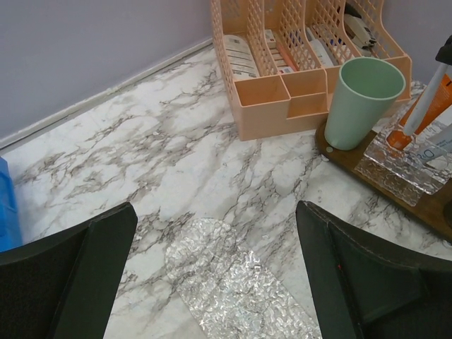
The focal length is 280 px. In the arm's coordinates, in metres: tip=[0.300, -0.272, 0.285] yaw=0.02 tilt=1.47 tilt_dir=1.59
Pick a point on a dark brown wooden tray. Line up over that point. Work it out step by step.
Dark brown wooden tray: at (431, 208)
Going straight down, the gripper lands at: (226, 299)
Gap right in the image ≈ 0.304 m
Gap up in the image ≈ 0.112 m
Image right, in the arm's axes = (cos(yaw), sin(yaw)) = (cos(0.02), sin(0.02)) = (1.000, 0.020)
Image up, in the arm's axes = (-sin(yaw), cos(yaw)) = (-0.020, 1.000)
Move = gap right × image right + gap up × image up = 0.304 × (1.000, 0.020) + 0.112 × (-0.020, 1.000) = (0.302, 0.118) m
Goal = tip + move = (0.300, -0.272) + (0.302, 0.118) = (0.602, -0.154) m
Distance to move = √(0.302² + 0.118²) = 0.324 m
Lined up before moving (within 0.02 m)? 0.324 ≥ 0.02, so no
